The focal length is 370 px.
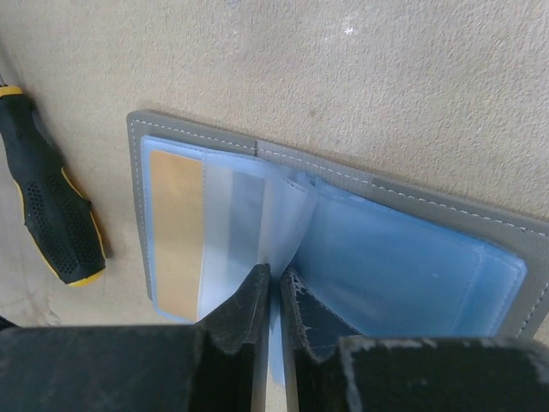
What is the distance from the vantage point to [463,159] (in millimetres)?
107

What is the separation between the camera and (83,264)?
18.6 centimetres

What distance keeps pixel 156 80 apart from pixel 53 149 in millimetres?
87

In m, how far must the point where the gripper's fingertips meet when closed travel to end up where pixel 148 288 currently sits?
0.084

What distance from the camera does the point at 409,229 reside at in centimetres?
11.8

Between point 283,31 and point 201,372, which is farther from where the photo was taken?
point 283,31

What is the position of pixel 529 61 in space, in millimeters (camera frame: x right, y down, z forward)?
(64, -36, 91)

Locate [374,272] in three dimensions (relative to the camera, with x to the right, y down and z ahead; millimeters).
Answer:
(35, 23, 128)

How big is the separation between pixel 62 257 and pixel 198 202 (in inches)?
3.22

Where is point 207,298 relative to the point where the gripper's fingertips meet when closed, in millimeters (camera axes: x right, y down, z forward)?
(-33, 16, 29)

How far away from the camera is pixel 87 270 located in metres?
0.188

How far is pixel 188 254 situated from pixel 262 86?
8.4cm

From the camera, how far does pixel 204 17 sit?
0.422 feet

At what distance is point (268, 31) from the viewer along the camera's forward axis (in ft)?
0.393

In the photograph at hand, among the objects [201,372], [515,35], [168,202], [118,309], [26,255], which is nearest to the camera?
[201,372]

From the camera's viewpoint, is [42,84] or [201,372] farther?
[42,84]

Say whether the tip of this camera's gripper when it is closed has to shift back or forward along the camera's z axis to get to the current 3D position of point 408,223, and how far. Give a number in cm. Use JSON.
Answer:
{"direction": "back", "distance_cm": 3.0}

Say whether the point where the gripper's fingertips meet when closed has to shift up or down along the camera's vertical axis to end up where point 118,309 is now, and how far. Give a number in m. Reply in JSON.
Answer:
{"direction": "down", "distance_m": 0.035}

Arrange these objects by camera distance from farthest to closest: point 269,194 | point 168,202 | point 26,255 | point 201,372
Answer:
point 26,255
point 168,202
point 269,194
point 201,372

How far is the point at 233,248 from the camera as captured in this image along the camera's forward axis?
6.23 inches

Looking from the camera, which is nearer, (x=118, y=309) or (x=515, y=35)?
(x=515, y=35)

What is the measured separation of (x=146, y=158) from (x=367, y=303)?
0.354 feet

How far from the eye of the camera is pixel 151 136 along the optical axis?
0.519 feet

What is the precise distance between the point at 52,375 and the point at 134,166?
0.151 meters

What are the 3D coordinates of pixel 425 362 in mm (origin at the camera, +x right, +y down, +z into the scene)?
(13, 13, 31)

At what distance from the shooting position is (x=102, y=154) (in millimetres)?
180

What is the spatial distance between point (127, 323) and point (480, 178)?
212 millimetres
